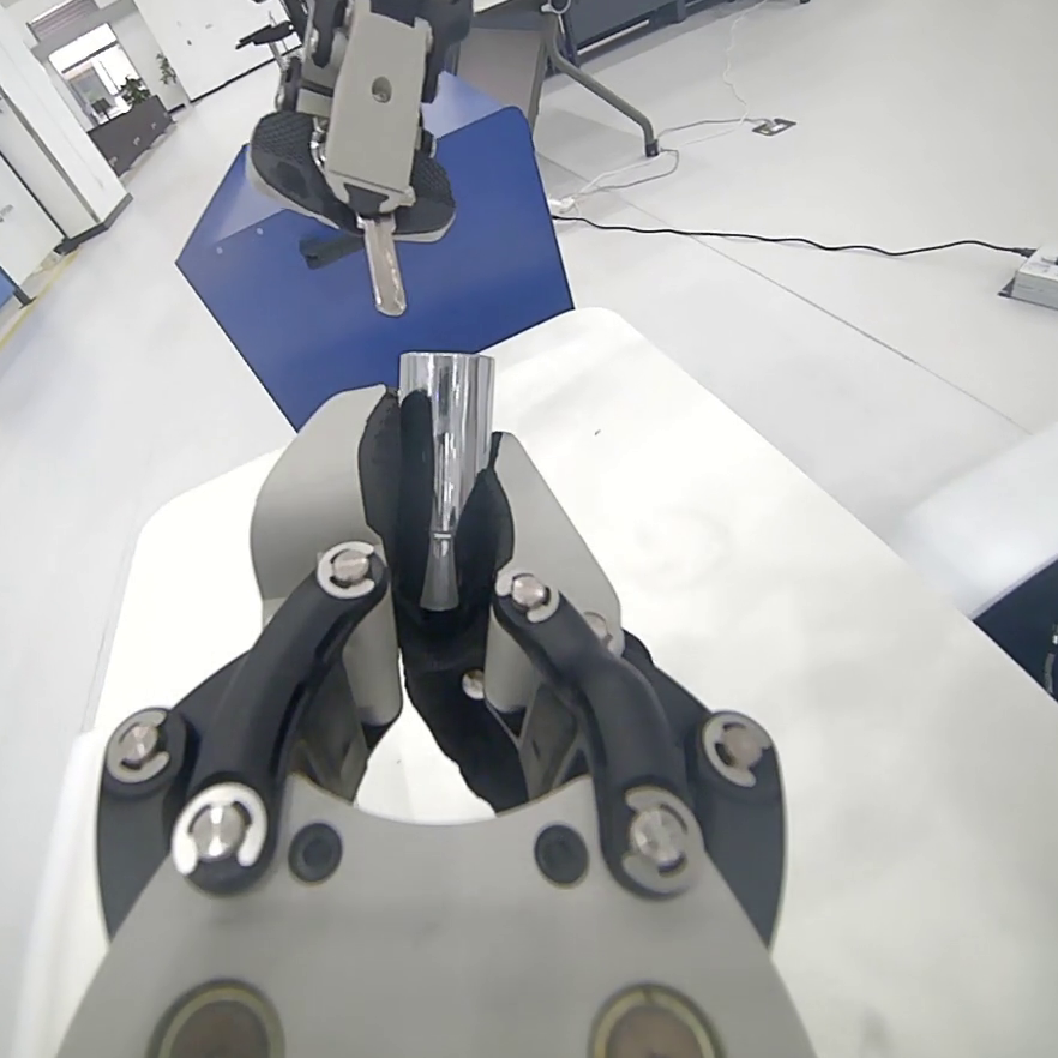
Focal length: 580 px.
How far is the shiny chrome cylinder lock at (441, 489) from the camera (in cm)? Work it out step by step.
Real size ≈ 5.2 cm
Edge pixels: (437, 611), (447, 353)
Size in the image = √((447 - 437)² + (611 - 353)²) = 258 px
Depth = focal length · real size / size in the image = 580 · 5.2 / 258 = 11.7 cm
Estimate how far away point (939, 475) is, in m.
0.985
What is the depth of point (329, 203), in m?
0.147
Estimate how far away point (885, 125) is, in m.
1.898
